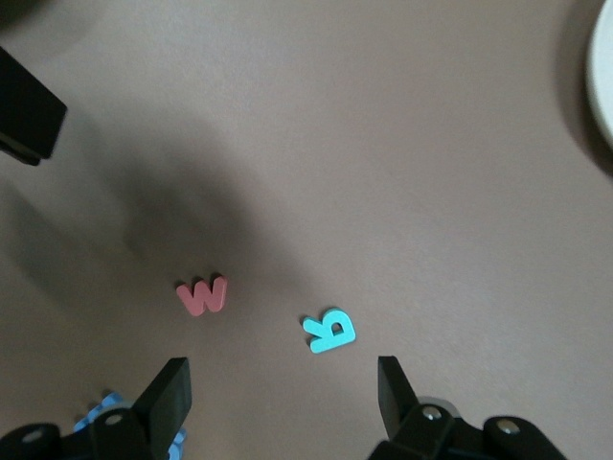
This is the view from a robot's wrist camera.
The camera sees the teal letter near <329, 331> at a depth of 27.0 centimeters.
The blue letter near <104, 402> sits 26.8 centimeters from the camera.
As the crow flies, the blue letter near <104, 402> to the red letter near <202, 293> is 10.6 centimeters.
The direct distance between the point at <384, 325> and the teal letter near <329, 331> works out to 4.3 centimeters.
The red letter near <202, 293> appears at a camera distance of 27.1 centimeters.
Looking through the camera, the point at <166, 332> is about 27.7 centimeters away.
